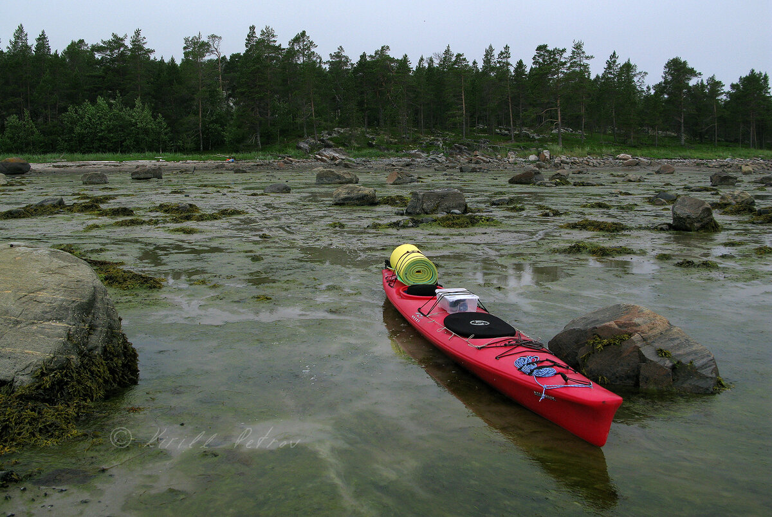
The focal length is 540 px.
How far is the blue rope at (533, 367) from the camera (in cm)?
491.0
